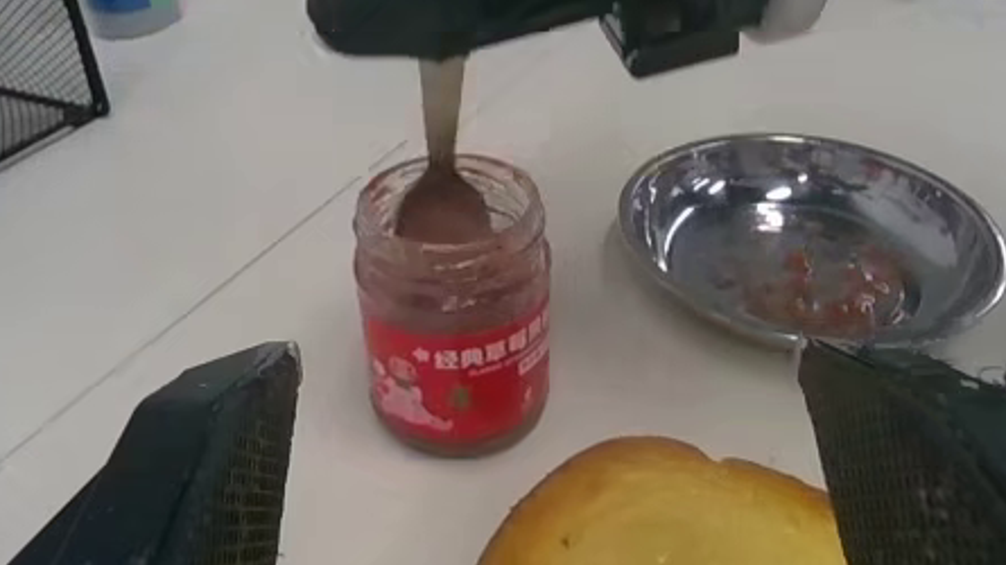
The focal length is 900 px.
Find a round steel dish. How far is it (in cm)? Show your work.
Pixel: (817, 229)
Opposite edges: (625, 240), (1002, 240)
Apparent span = 1002 - 625 = 377 px
True span ≈ 13.7 cm
Depth = focal length · true span / apparent span = 900 · 13.7 / 377 = 32.7 cm
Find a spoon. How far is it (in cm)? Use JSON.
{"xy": [439, 120], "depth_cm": 24.5}
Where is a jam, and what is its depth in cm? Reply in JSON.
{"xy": [444, 224], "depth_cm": 24.7}
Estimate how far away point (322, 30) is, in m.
0.21
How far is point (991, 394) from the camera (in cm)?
7.5
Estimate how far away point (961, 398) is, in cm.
7.4
